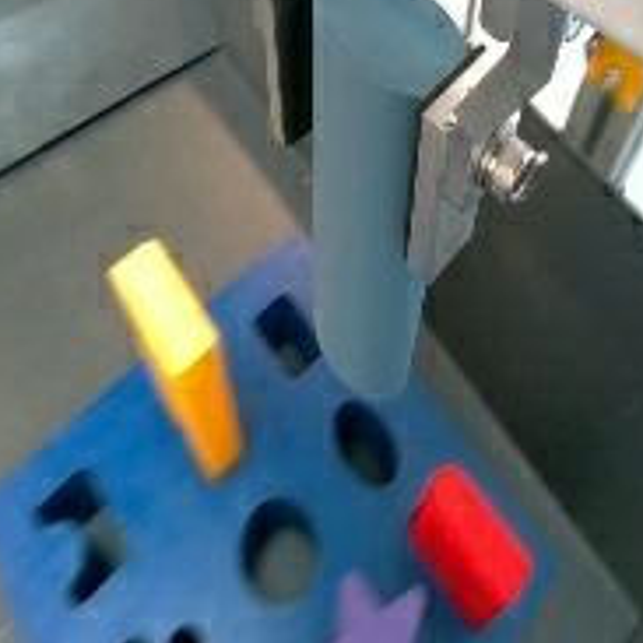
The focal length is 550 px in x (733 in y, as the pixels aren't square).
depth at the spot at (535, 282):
0.329 metres
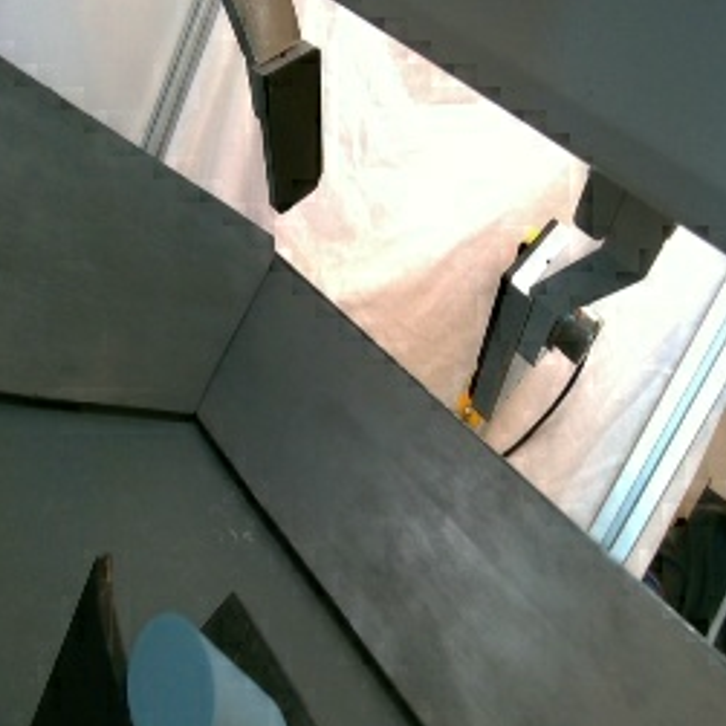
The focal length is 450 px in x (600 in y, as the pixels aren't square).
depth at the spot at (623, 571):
0.399 metres
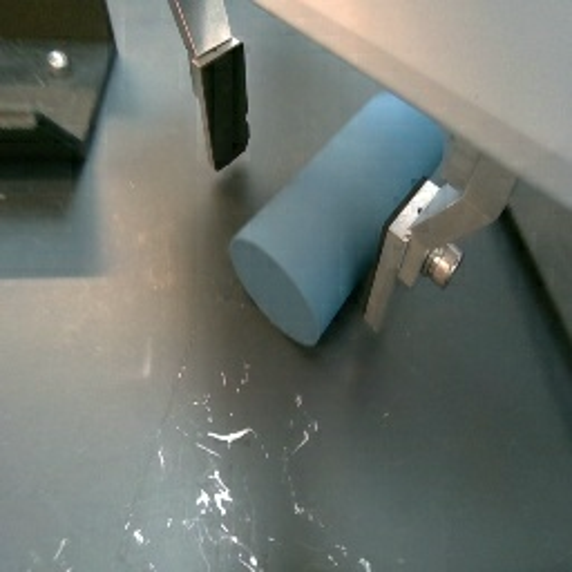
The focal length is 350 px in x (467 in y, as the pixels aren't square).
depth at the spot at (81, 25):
0.199 metres
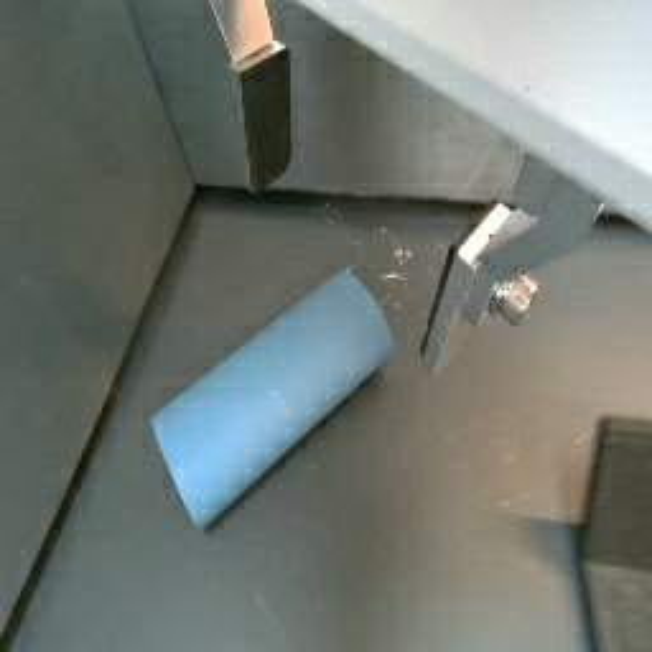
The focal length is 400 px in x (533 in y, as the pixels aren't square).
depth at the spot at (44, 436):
0.164 metres
